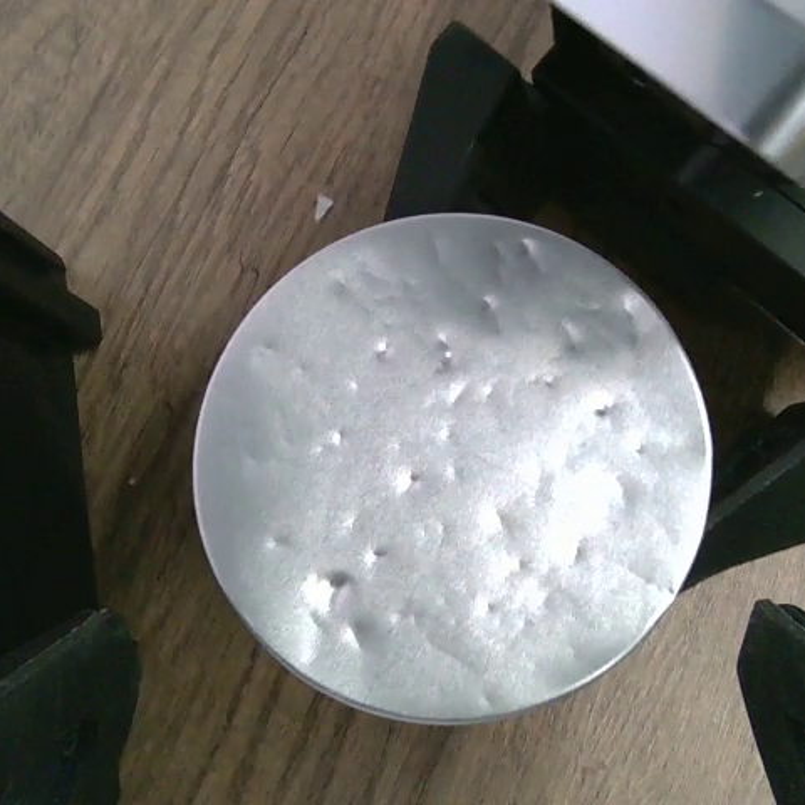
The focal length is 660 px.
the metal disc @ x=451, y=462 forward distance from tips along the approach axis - 2.0 cm.
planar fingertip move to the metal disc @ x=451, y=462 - Right 0.2 cm, up 2.0 cm.
